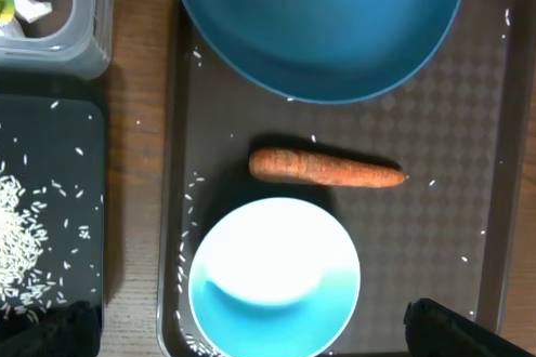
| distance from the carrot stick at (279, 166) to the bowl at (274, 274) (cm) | 9.0 |
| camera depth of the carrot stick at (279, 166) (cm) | 25.3 |
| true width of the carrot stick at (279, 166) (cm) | 2.1 |
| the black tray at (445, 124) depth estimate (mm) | 301 |
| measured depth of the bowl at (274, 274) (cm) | 28.3 |
